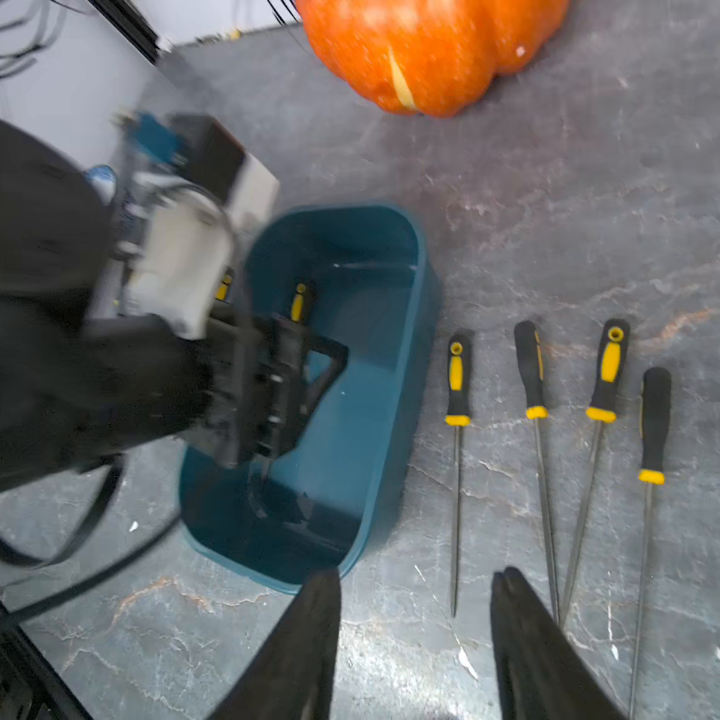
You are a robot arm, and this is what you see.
Gripper-to-pumpkin @ x=419, y=56 alignment offset, please. [cm] No need to be exact. Count right and down as positive.
[+0, -14]

How far forward of the tool tip is the pumpkin @ x=419, y=56, along the tool axis? [cm] No need to be exact.
28

